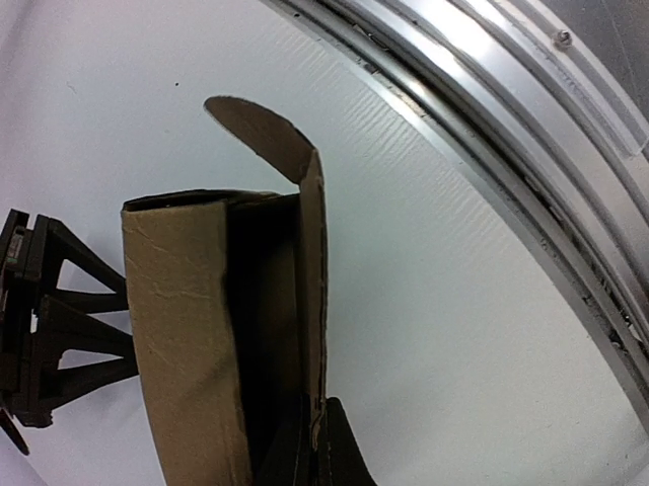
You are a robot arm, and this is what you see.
* **the spot at pixel (493, 361) z distance from camera:** 19.5 centimeters
* **farther from viewpoint the spot at pixel (122, 189) vs the spot at pixel (580, 62):** The spot at pixel (122, 189)
* **camera depth of the spot at pixel (455, 408):** 20.3 centimeters
* **depth reading for the spot at pixel (573, 419):** 18.7 centimeters
* **depth of the spot at pixel (362, 359):** 21.1 centimeters
